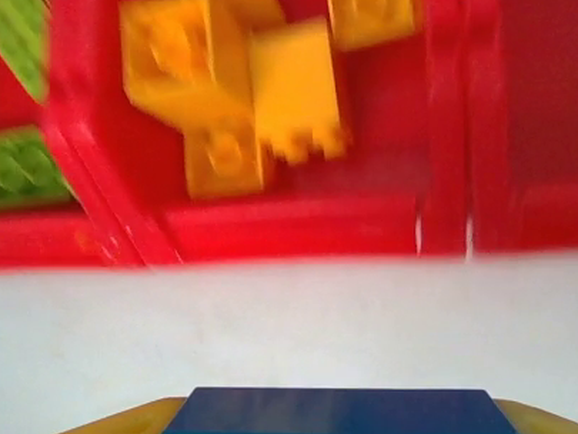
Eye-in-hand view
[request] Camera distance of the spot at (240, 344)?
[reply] 236 mm
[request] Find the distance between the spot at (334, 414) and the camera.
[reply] 75 mm
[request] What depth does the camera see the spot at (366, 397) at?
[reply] 81 mm
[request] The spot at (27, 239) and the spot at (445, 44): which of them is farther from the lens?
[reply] The spot at (27, 239)
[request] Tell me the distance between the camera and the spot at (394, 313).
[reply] 217 mm
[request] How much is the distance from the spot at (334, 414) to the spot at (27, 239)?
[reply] 179 mm
